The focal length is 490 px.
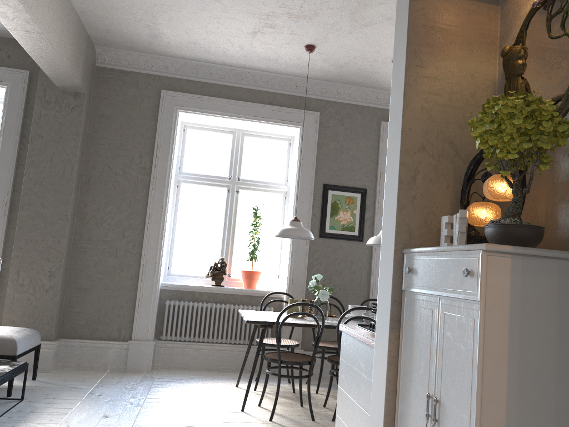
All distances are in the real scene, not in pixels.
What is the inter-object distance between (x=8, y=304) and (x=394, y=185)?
4.20 metres

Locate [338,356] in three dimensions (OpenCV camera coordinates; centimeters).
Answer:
(28, 125, 430)

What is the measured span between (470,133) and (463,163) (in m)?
0.15

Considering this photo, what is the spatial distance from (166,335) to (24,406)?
179cm

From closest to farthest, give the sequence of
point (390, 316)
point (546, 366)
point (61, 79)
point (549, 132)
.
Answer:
point (546, 366) → point (549, 132) → point (390, 316) → point (61, 79)

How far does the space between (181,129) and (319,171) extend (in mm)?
1674

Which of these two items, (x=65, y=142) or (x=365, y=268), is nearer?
(x=65, y=142)

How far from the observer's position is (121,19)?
450cm

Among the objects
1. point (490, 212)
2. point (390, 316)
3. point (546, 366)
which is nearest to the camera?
point (546, 366)

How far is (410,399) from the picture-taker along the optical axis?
6.34 feet

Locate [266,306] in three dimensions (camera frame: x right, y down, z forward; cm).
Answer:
(-40, 97, 514)

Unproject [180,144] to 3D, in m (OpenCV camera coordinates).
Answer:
(-1.45, -0.80, 5.71)

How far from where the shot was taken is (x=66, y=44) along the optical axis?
4246mm

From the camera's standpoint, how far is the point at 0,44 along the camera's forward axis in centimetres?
509

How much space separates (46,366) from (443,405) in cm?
428

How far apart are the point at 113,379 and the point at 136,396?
2.08ft

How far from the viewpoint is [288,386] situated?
4.92m

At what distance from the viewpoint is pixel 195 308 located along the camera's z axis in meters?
5.31

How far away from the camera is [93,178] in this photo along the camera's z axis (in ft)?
16.9

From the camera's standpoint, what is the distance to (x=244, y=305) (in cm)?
546

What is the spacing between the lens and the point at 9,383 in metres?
3.83

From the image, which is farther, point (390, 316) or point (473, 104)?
point (473, 104)

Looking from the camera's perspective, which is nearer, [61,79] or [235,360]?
[61,79]
